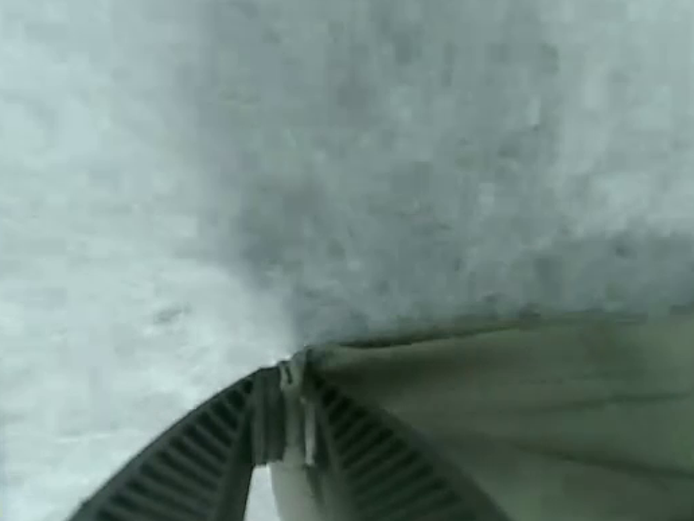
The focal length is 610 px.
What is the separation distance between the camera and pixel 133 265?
14.7cm

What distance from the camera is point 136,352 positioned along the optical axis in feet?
0.503

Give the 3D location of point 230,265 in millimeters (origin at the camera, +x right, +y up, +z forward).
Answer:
(-28, -1, 146)

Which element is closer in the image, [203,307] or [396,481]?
[396,481]

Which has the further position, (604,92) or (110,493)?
(604,92)

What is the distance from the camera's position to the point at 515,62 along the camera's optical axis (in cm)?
13.2

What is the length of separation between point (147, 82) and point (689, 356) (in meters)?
0.136

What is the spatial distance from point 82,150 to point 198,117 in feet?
0.093

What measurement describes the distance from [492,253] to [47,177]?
4.17 inches

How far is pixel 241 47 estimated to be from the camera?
131 millimetres

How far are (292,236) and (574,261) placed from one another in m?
0.066

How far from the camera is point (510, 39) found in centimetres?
13.0

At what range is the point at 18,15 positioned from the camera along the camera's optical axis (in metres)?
0.130

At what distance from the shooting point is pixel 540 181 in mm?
139

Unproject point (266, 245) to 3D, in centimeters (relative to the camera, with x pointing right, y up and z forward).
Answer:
(-1.9, 0.4, 14.5)

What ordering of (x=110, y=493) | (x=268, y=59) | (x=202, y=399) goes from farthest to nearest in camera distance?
(x=202, y=399), (x=268, y=59), (x=110, y=493)

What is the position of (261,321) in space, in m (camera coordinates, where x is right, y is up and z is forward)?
(-0.021, -0.015, 0.150)

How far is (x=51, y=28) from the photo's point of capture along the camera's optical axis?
0.131 m

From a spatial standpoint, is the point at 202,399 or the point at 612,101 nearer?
the point at 612,101

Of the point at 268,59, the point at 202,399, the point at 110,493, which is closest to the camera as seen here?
the point at 110,493

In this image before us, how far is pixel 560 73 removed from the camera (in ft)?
0.434

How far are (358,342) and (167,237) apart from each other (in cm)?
5.3

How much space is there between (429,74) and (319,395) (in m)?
0.072
